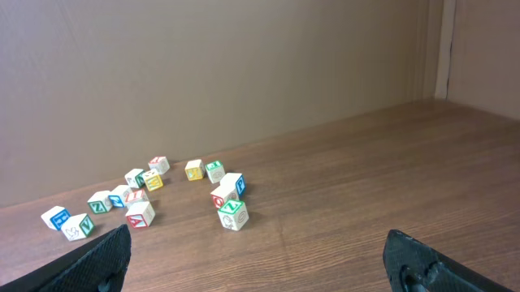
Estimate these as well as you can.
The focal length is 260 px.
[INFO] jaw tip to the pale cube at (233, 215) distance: 28 cm.
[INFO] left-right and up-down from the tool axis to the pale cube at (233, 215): Left 3 cm and down 17 cm.
